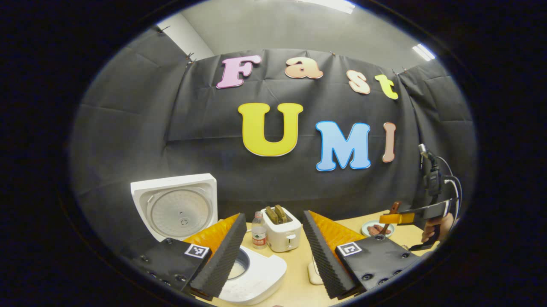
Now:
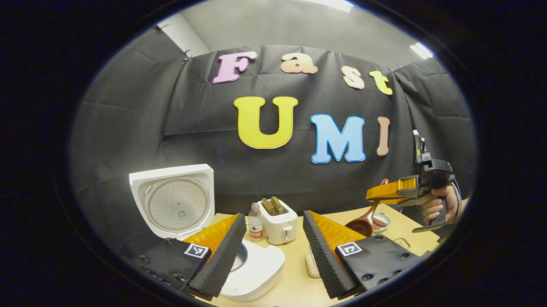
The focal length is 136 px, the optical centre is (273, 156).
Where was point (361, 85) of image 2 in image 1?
[367, 90]
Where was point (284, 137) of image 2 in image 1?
[289, 145]
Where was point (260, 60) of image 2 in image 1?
[264, 64]
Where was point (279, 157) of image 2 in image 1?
[284, 165]
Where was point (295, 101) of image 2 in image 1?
[301, 108]
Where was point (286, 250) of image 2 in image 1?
[289, 259]
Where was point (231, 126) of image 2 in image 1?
[235, 133]
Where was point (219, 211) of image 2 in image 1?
[222, 217]
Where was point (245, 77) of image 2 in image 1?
[250, 82]
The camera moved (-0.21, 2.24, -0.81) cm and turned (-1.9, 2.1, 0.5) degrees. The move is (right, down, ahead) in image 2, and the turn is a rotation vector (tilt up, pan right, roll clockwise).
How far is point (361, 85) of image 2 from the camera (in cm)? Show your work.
In image 1: (367, 90)
Lens distortion: too large to triangulate
Depth by eye ≈ 70.5 cm
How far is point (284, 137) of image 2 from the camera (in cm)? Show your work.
In image 1: (289, 145)
Lens distortion: small
With the camera's turn undone = (289, 145) rotated by (1.9, -2.1, -0.5) degrees = (284, 140)
Disparity in y = 140 - 137 = 3 px, too small to triangulate
Depth by eye ≈ 74.8 cm
